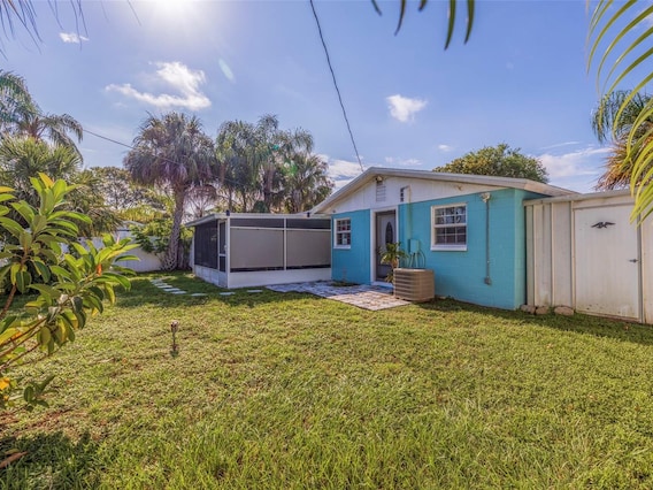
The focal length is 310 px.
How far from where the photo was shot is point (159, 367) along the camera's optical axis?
350cm

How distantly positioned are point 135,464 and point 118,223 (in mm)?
10019

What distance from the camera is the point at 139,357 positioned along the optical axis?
12.5 feet

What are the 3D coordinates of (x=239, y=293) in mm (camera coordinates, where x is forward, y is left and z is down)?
(8252, 2227, 1263)

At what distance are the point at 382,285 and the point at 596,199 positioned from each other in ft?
16.7

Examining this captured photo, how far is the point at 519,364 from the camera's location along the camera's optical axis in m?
3.33

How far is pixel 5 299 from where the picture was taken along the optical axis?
7.81m

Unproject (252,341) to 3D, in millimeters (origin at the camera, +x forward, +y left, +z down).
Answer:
(4324, 997, 1304)

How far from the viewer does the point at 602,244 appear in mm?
5136

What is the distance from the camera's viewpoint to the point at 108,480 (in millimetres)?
1875

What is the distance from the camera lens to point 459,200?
6.92 metres

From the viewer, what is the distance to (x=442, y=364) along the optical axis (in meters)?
3.40

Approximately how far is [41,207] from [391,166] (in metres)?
7.71

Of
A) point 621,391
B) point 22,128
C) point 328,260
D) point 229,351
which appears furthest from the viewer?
point 22,128

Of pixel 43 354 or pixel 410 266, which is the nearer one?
pixel 43 354

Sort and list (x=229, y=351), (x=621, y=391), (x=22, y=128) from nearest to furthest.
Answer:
(x=621, y=391) → (x=229, y=351) → (x=22, y=128)

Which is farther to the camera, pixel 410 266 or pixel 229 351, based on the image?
pixel 410 266

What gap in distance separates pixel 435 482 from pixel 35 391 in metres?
2.71

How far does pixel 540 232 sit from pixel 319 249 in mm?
6584

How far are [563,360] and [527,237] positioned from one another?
10.7 ft

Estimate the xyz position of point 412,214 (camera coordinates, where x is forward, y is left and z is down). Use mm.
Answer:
(7977, -2214, -784)

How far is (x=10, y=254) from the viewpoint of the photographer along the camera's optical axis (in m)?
2.01

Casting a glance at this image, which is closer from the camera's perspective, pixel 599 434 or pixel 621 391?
pixel 599 434
